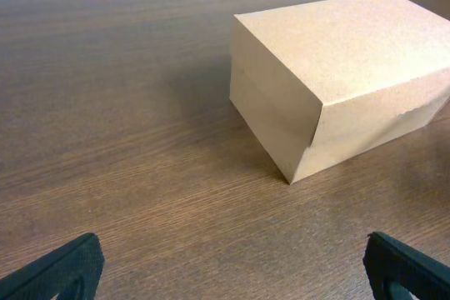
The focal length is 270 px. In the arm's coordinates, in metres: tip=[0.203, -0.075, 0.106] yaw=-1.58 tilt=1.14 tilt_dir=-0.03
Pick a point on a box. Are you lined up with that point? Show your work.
Box: at (350, 67)
Where the gripper would land, going straight down: below the picture
Offset right in the picture ≈ 0.087 m
Offset up in the picture ≈ 0.145 m
Picture right, in the arm's axes = (cos(yaw), sin(yaw)) = (cos(-1.58), sin(-1.58)) = (-0.009, -1.000)
Picture up, in the arm's axes = (-sin(yaw), cos(yaw)) = (1.000, -0.009)
Move = offset right · picture right + offset up · picture up = 0.087 · (-0.009, -1.000) + 0.145 · (1.000, -0.009) = (0.144, -0.088) m
New position = tip + move = (0.203, -0.075) + (0.144, -0.088) = (0.347, -0.163) m
Distance to move = √(0.144² + (-0.088)²) = 0.169 m
Lined up (within 0.02 m)? 0.169 ≥ 0.02, so no
